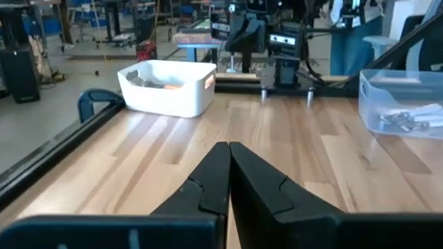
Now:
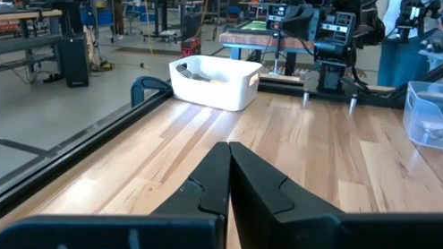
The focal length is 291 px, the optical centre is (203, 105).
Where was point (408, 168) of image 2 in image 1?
[370, 160]
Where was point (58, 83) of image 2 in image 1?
[5, 100]
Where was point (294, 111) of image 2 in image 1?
[254, 111]
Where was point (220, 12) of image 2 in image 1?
[173, 12]
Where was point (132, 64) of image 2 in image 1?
[86, 72]
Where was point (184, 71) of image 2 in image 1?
[135, 79]
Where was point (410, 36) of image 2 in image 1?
[354, 24]
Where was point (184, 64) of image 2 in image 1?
[135, 72]
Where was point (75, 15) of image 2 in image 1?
[18, 25]
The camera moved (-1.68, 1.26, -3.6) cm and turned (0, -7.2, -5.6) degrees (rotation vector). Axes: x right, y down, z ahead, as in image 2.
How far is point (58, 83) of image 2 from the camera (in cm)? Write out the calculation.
Match in image 1: (5, 100)
Lens distortion: small
Corrected for the turn = (5, 100) rotated by (0, 7.2, 5.6) degrees = (56, 84)
Disparity in x = 56 − 58 = -2 px, too small to triangulate
Depth ≈ 369.3 cm
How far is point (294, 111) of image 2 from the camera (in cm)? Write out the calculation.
Match in image 1: (254, 111)
Lens distortion: small
Corrected for the turn = (254, 111) rotated by (0, 7.2, 5.6) degrees = (292, 118)
Disparity in y = 118 − 111 = 7 px, too small to triangulate
Depth ≈ 64.4 cm
